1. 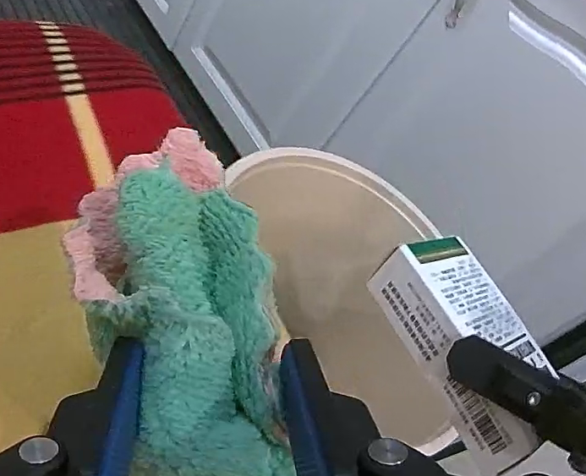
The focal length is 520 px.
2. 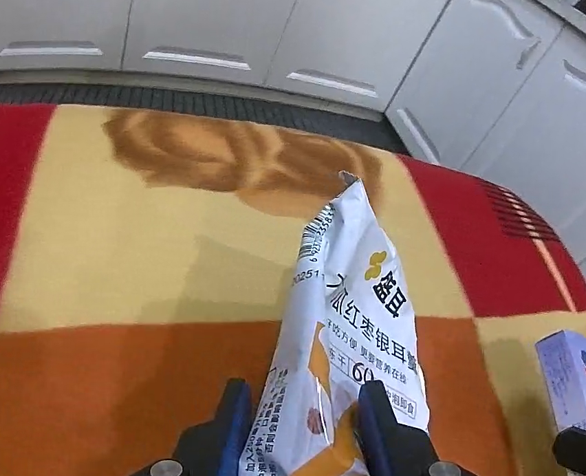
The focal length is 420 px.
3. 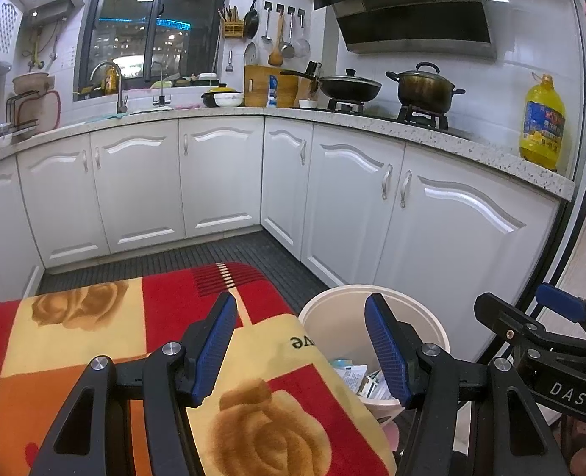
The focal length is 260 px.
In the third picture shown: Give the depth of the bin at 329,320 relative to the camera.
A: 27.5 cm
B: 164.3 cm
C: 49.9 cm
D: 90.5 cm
C: 49.9 cm
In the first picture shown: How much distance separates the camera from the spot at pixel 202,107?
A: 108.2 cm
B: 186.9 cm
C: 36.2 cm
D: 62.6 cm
A: 108.2 cm
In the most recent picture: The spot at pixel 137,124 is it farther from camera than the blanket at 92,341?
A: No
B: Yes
B: Yes
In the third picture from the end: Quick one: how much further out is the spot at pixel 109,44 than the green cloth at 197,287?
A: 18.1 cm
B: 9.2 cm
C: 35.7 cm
A: 18.1 cm
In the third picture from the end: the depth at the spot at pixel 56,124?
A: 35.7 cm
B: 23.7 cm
B: 23.7 cm
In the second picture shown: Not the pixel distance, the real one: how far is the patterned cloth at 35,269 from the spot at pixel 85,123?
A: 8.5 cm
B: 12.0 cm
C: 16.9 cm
B: 12.0 cm
